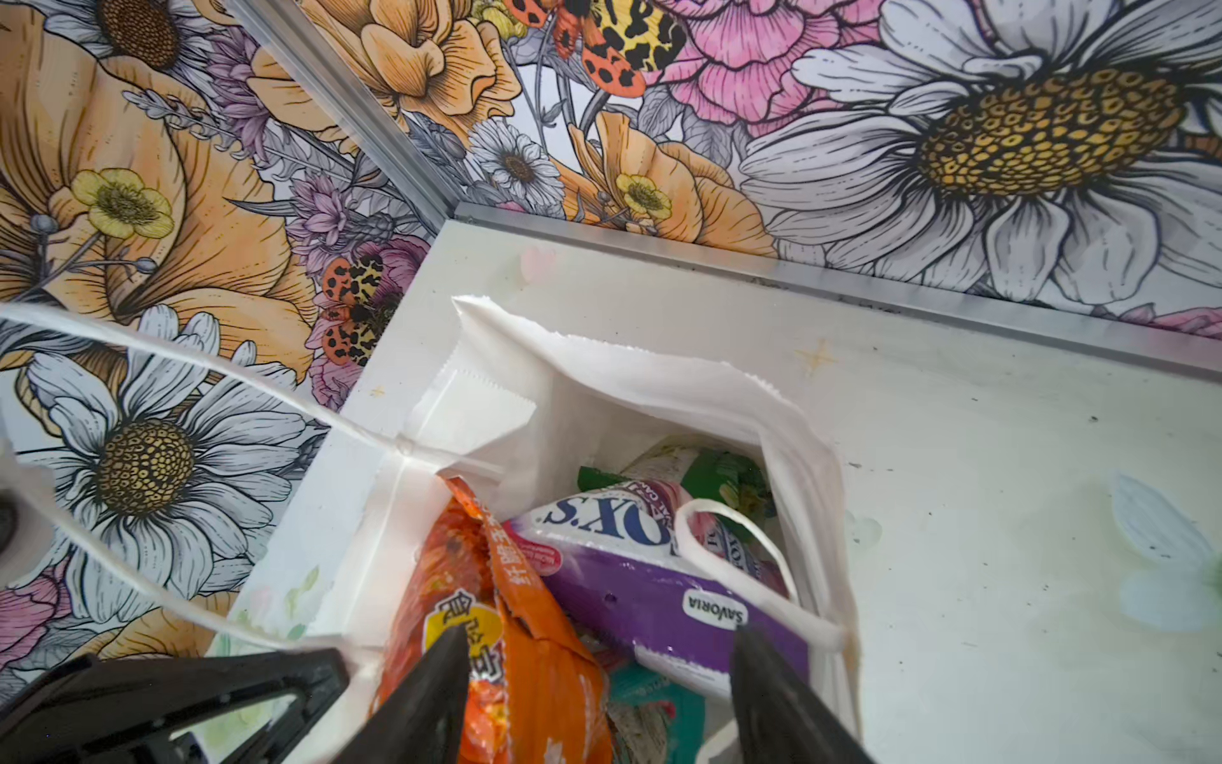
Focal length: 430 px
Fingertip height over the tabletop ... 28 cm.
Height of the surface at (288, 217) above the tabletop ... 14 cm.
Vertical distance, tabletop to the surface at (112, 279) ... 23 cm.
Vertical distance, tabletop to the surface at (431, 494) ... 24 cm.
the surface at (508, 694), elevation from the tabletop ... 26 cm.
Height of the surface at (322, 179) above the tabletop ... 13 cm.
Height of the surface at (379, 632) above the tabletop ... 24 cm.
